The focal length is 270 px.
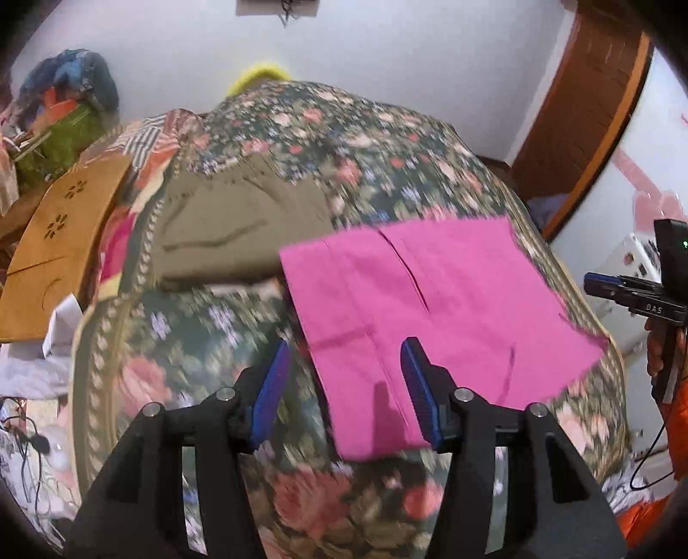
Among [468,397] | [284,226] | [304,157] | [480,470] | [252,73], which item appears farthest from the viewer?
[252,73]

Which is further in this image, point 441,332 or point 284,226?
point 284,226

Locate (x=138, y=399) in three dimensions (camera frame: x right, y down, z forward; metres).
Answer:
(-0.161, 0.095, 0.141)

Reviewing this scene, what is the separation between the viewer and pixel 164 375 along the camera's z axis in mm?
162

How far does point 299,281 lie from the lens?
0.22 metres

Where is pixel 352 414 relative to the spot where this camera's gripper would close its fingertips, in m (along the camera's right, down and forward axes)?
(0.005, 0.048, 0.014)

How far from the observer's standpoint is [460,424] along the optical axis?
0.211 feet

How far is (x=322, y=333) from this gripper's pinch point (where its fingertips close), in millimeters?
60

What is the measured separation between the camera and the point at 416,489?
12.6 cm

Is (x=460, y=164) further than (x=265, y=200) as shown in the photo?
Yes

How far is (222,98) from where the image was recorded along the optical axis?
108.6 centimetres

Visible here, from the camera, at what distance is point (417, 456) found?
5.55 inches

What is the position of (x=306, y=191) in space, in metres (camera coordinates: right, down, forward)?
(-0.054, -0.121, 0.357)

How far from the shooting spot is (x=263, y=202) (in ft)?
0.98

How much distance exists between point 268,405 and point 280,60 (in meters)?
1.54

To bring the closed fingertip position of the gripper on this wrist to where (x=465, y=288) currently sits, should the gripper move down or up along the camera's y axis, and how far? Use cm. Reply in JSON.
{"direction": "up", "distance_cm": 2.4}

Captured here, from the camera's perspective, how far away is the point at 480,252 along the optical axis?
0.917ft

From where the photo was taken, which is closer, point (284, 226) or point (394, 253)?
point (394, 253)

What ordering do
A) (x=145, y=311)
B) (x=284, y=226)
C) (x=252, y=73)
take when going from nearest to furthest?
(x=145, y=311) → (x=284, y=226) → (x=252, y=73)

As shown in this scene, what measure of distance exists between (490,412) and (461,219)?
1.073 ft

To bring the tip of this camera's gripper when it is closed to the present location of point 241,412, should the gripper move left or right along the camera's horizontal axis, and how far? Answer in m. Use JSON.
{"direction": "left", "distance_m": 0.031}

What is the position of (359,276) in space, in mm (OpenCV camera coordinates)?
(12, 0, 217)

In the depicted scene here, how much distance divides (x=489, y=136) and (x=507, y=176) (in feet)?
1.38

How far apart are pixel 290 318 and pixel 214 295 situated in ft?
0.26

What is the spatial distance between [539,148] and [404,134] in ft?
6.64

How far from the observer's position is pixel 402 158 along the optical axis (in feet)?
1.31

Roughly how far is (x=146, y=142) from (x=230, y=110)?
342 millimetres
